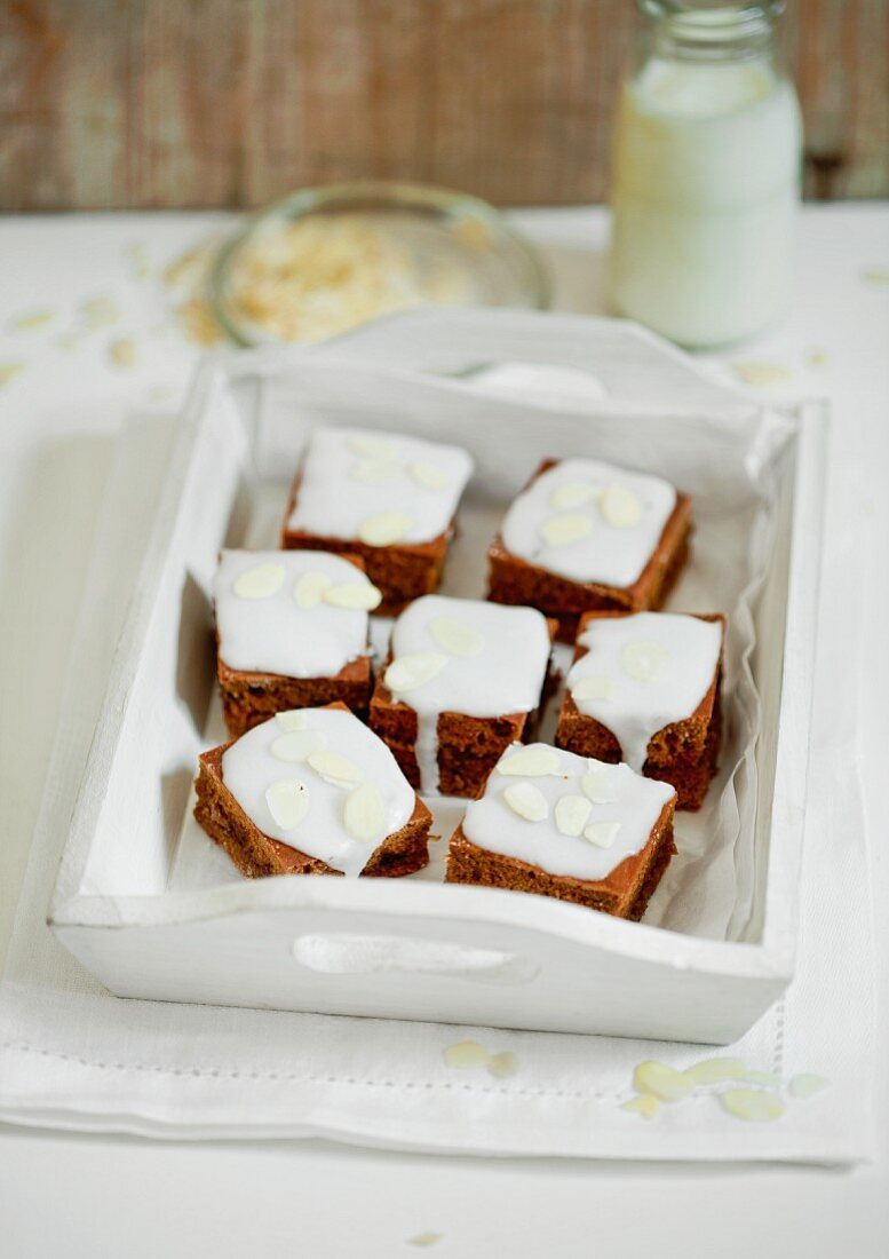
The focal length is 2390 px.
Prompt: The white icing glaze seen at <560, 820> or the bowl of almond flake seen at <367, 261>: which one is nearer the camera?
Response: The white icing glaze

Prompt: What's the distance from my viewpoint to the brown cake base seen at <285, 856> (centimetres)?
Response: 64.4 cm

Prompt: Is the camera closer to the spot at <56, 350> than to the spot at <208, 477>?
Response: No

Prompt: What's the range from the camera to the spot at <79, 616> (centimetres)?
Response: 74.6 cm

Prompt: depth of the spot at <873, 461>
[centimetres]
Response: 81.5 cm

Prompt: Distance of the brown cake base seen at <285, 856> relative to the bowl of almond flake seen at <367, 261> (centimetres)?
Response: 31.5 cm

